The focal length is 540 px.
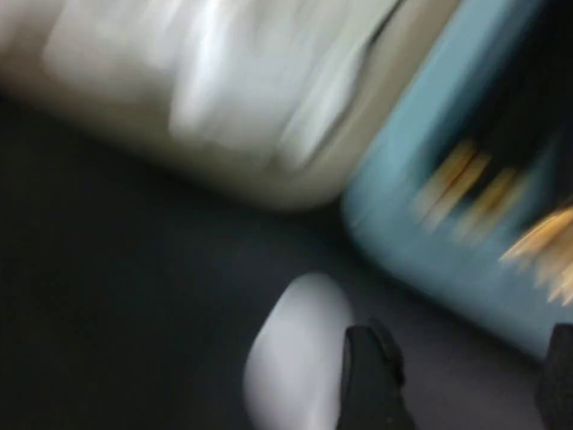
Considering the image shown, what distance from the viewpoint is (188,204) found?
0.956 feet

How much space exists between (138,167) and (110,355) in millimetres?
101

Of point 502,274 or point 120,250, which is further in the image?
point 120,250

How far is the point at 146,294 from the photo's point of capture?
28.0 centimetres

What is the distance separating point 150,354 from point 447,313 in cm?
15.4

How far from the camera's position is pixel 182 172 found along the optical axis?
0.29 m

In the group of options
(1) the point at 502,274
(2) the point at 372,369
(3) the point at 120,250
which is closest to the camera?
(2) the point at 372,369

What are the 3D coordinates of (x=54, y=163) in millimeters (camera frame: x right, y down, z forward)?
(-128, -28, 293)

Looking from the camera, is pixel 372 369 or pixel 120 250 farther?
pixel 120 250

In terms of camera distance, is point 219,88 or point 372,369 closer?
point 372,369

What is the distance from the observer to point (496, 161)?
0.858 ft

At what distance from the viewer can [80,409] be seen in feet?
0.88

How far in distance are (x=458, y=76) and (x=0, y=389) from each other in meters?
0.26

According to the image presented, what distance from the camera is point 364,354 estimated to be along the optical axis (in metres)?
0.10

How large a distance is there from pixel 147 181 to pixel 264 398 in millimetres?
131

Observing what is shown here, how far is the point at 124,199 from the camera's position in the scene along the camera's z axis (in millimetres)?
291

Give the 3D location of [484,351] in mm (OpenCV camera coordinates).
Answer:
(100, 69, 280)

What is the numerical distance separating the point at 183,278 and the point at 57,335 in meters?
0.07

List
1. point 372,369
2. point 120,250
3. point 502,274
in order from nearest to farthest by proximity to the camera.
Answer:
point 372,369 < point 502,274 < point 120,250

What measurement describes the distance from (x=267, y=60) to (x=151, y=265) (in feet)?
0.40

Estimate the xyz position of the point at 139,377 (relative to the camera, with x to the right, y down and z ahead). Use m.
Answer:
(-0.075, 0.083, 0.272)

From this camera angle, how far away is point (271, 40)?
0.820 ft

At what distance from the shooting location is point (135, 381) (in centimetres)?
27.2
